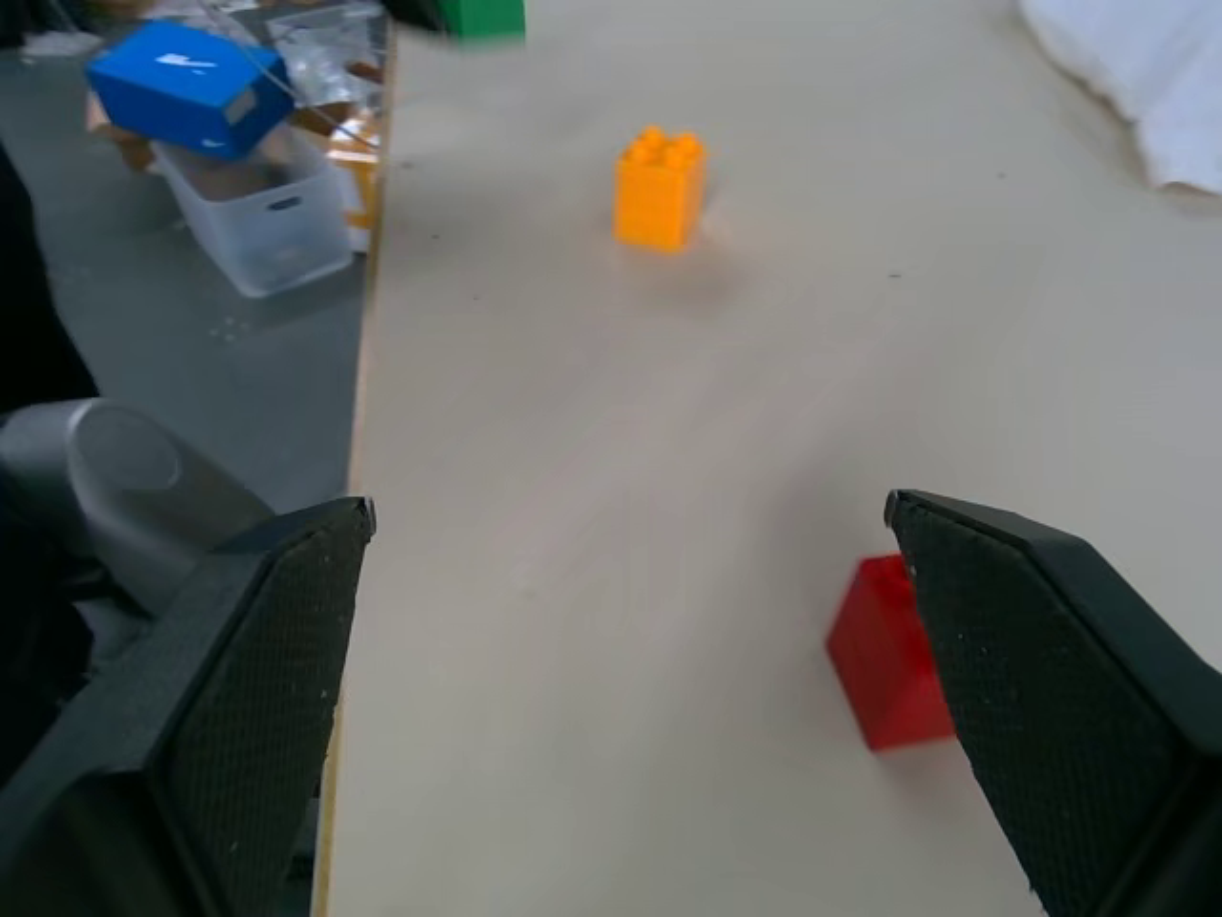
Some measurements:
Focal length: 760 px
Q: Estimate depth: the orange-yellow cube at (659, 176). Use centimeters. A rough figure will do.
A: 31 cm
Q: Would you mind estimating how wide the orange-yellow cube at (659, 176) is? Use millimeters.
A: 36 mm
